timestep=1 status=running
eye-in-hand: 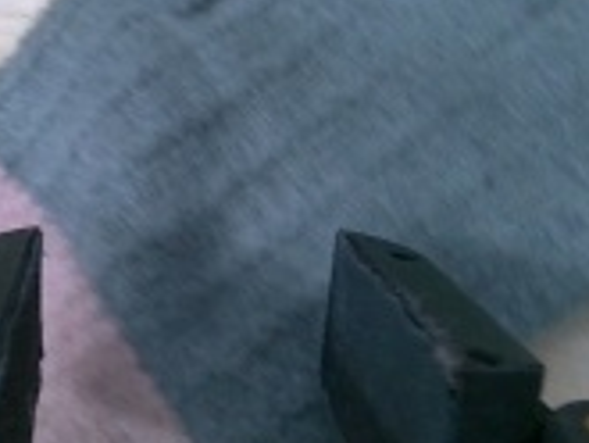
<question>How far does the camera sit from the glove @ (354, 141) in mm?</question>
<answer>Its depth is about 135 mm.</answer>
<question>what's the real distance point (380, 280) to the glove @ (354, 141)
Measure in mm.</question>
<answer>Estimated: 49 mm.</answer>
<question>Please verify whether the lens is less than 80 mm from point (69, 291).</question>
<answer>No.</answer>
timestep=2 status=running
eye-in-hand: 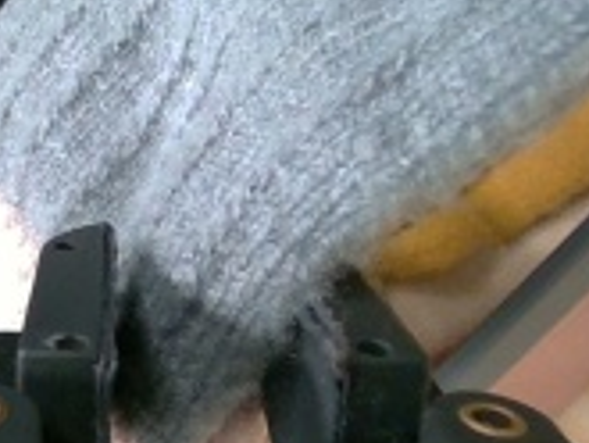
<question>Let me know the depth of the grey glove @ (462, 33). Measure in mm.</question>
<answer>The camera is 86 mm from the grey glove @ (462, 33).</answer>
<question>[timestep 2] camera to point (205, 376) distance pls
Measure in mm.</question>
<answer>Close to 89 mm.</answer>
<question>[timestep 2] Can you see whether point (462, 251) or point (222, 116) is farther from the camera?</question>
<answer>That would be point (462, 251).</answer>
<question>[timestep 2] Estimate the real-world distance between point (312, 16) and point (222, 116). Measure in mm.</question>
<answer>approx 15 mm</answer>
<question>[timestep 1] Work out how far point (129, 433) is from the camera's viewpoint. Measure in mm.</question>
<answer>Maybe 127 mm.</answer>
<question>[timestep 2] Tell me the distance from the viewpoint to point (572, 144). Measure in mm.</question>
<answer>Depth: 232 mm.</answer>
